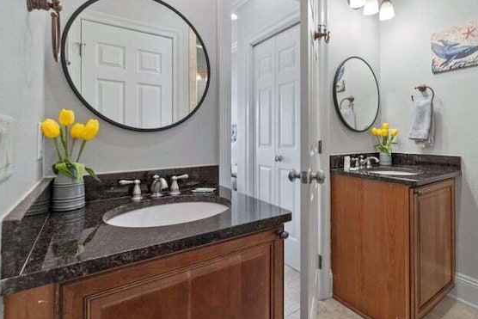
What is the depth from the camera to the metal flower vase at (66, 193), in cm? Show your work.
Edge pixels: (60, 174), (60, 212)
Actual size across the line of sight ≈ 13.4 cm
Size in the image = 212 - 174 = 38 px
Focal length ≈ 260 px
Distance from the camera = focal length · actual size / size in the image = 260 · 13.4 / 38 = 91.7 cm
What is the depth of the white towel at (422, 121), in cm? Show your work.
Edge pixels: (425, 96), (419, 142)
Actual size across the line of sight ≈ 36.4 cm
Size in the image = √((425 - 419)² + (142 - 96)²) = 46 px
Distance from the camera = focal length · actual size / size in the image = 260 · 36.4 / 46 = 205.7 cm
